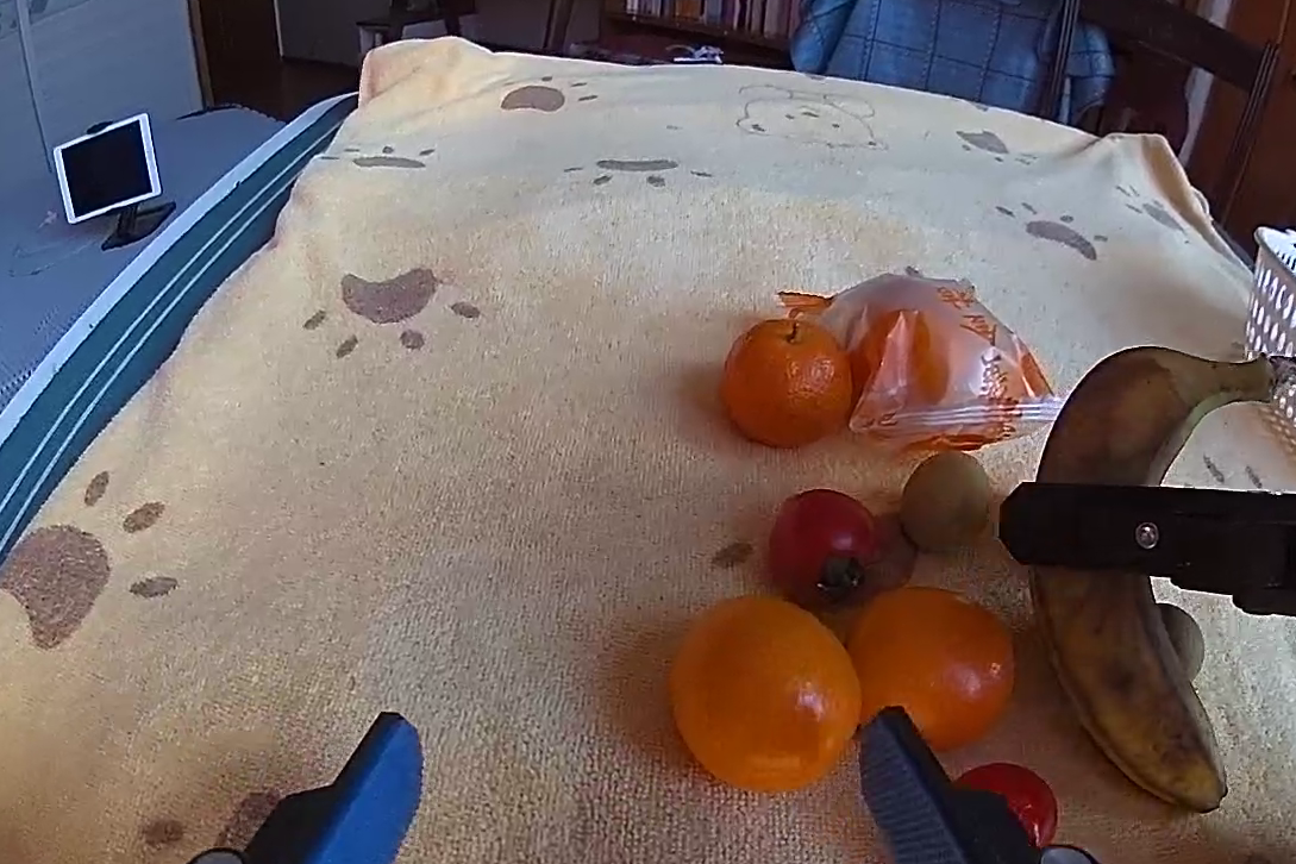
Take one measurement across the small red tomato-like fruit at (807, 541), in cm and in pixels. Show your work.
Real size: about 2.6 cm
Endpoints: (774, 525), (866, 571)
Apparent size = sqrt((866 - 774)^2 + (571 - 525)^2) = 103 px
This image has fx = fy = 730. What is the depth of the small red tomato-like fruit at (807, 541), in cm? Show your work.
Distance from the camera = focal length * real size / apparent size = 730 * 2.6 / 103 = 18.4 cm
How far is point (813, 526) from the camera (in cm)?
17.7
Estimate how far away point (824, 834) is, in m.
0.145
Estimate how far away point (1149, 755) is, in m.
0.138
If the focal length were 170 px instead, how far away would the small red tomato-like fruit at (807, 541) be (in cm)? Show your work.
Distance from the camera = focal length * real size / apparent size = 170 * 2.6 / 103 = 4.3 cm
